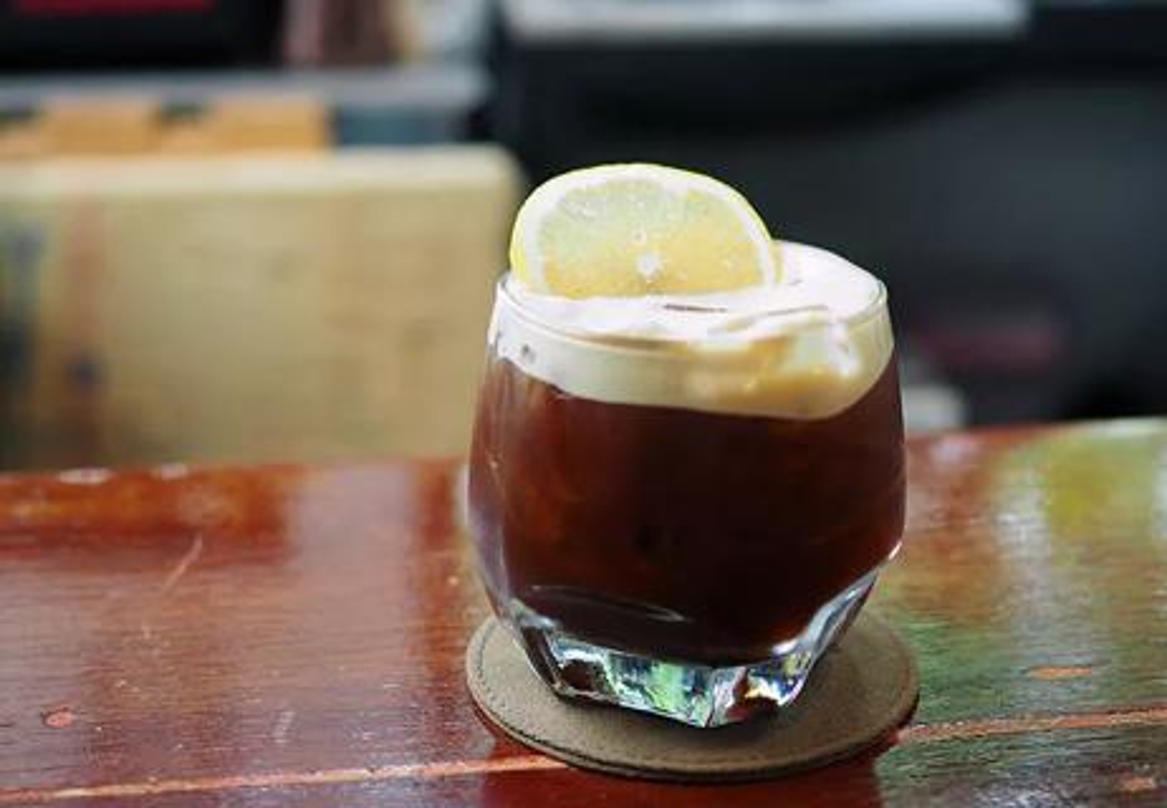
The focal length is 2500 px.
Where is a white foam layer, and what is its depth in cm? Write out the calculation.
Position in the image: (708, 344)
Edge pixels: (496, 344), (890, 339)
Span in pixels = √((890 − 496)² + (344 − 339)²) = 394 px
Physical span ≈ 7.9 cm
Distance from the camera = focal length × physical span ÷ span in pixels = 2500 × 7.9 ÷ 394 = 50.1 cm
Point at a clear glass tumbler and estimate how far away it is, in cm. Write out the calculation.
Position in the image: (685, 503)
Edge pixels: (478, 559), (897, 443)
Span in pixels = √((897 − 478)² + (559 − 443)²) = 435 px
Physical span ≈ 8.9 cm
Distance from the camera = focal length × physical span ÷ span in pixels = 2500 × 8.9 ÷ 435 = 51.1 cm
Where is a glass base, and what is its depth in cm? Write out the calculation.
Position in the image: (680, 677)
Edge pixels: (541, 675), (822, 655)
Span in pixels = √((822 − 541)² + (675 − 655)²) = 282 px
Physical span ≈ 6.0 cm
Distance from the camera = focal length × physical span ÷ span in pixels = 2500 × 6.0 ÷ 282 = 53.2 cm
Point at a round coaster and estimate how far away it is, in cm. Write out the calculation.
Position in the image: (685, 751)
Edge pixels: (488, 715), (913, 705)
Span in pixels = √((913 − 488)² + (715 − 705)²) = 425 px
Physical span ≈ 9.0 cm
Distance from the camera = focal length × physical span ÷ span in pixels = 2500 × 9.0 ÷ 425 = 52.9 cm
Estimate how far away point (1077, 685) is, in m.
0.55
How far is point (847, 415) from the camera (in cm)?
51.4
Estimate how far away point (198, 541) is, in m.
0.64
